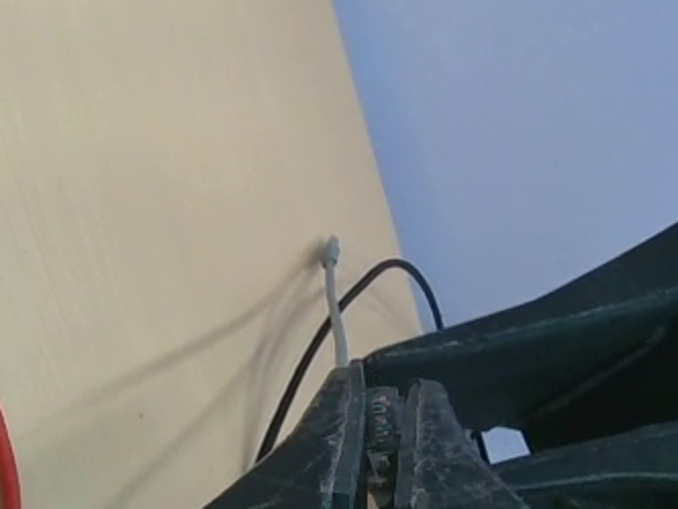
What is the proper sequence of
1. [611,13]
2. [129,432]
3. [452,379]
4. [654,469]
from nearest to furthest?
[654,469], [452,379], [129,432], [611,13]

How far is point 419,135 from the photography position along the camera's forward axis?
76.4cm

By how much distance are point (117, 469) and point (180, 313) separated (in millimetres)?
96

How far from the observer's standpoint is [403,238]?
78.4 centimetres

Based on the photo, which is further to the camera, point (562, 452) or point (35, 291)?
point (35, 291)

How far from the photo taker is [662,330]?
0.596 feet

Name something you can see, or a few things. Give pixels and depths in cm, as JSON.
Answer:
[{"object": "plug", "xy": [331, 250], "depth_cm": 61.0}]

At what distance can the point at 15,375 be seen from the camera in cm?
31.4

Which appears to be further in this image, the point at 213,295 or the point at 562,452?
the point at 213,295

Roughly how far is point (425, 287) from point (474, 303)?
109 mm

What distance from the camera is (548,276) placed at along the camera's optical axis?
744 mm

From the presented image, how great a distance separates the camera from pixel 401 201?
0.780 m

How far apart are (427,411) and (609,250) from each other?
646 mm

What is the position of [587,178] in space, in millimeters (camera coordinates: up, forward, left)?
(69, 717, -227)

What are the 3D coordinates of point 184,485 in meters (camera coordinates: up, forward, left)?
(-0.111, 0.388, 0.074)

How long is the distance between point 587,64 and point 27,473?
1.897ft

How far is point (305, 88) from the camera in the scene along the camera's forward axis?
65.1 cm

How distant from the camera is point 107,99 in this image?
41.1 centimetres
